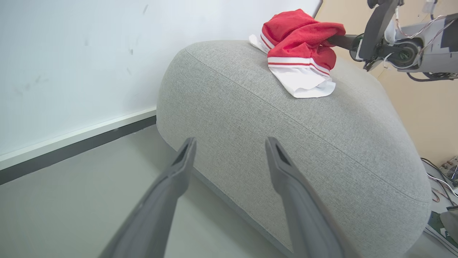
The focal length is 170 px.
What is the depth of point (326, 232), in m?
0.060
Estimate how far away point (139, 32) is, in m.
0.378
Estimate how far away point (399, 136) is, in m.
0.294
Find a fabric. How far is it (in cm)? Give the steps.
Pixel: (291, 40)
Edge pixels: (276, 76), (339, 23)
Size in the image = √((339 − 276)² + (76 − 23)²) = 82 px
True size ≈ 14.3 cm
Depth = focal length × true size ÷ size in the image = 170 × 14.3 ÷ 82 = 29.6 cm
